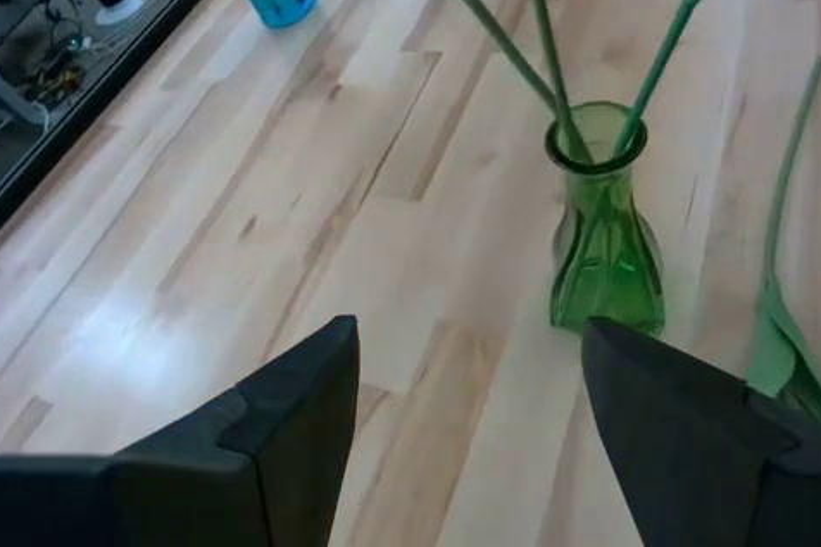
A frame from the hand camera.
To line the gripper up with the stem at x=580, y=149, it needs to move 5cm right.
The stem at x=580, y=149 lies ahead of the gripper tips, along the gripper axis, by 11cm.
